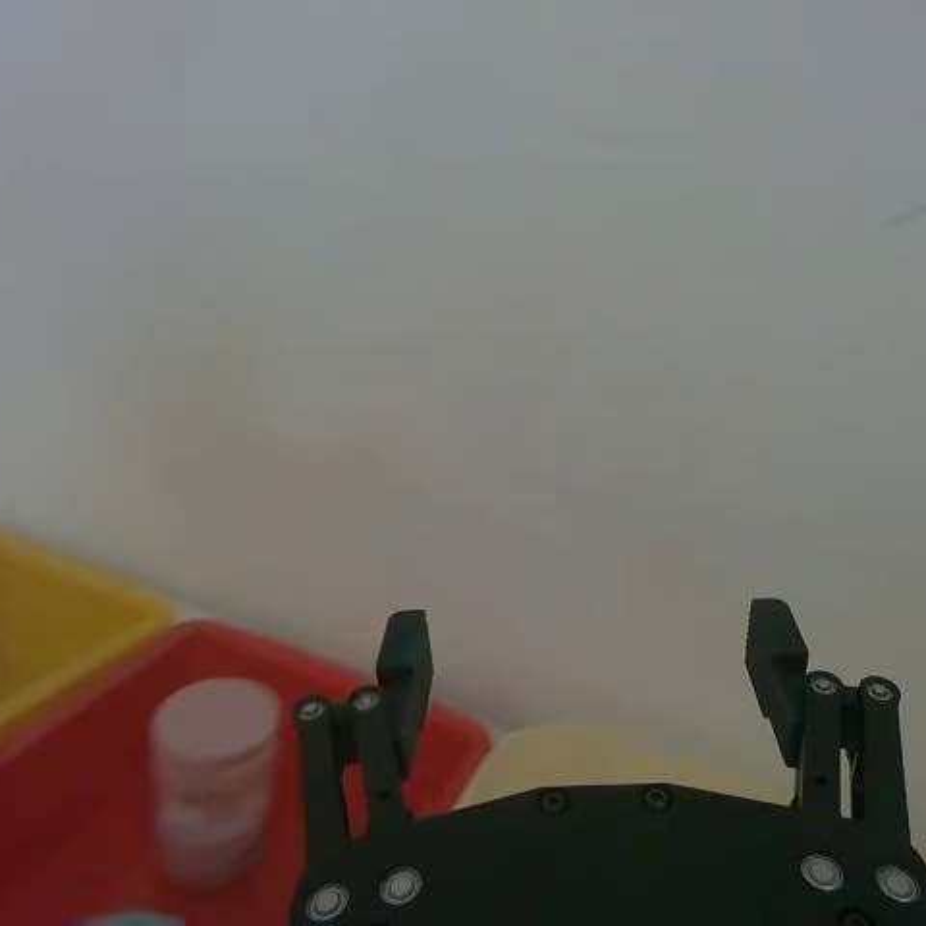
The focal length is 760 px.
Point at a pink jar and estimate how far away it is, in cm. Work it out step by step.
Pixel: (215, 728)
Edge pixels: (216, 680), (216, 886)
Span in pixels = 886 - 680 = 206 px
True span ≈ 9.1 cm
Depth = focal length * true span / span in pixels = 760 * 9.1 / 206 = 33.6 cm
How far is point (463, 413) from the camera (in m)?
0.428
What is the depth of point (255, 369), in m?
0.461
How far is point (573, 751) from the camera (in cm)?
38.1
